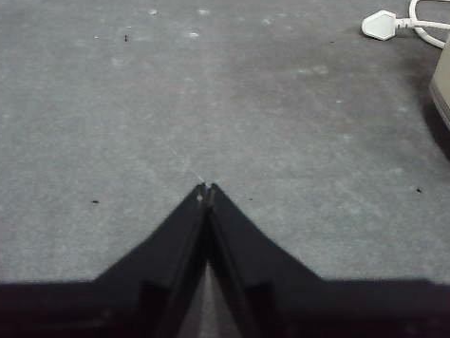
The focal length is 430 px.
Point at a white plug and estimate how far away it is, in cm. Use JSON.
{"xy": [380, 24], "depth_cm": 50.4}
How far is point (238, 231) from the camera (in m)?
0.098
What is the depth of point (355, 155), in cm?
32.6
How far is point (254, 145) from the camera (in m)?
0.330
